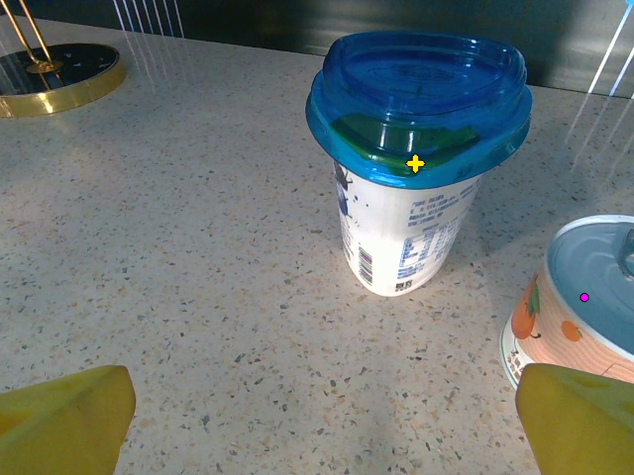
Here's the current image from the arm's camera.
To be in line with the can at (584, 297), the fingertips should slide 9.4 centimetres right.
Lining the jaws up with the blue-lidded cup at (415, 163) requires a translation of 3.2 centimetres right and 3.7 centimetres up.
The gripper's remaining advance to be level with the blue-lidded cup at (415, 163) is 6.3 centimetres.
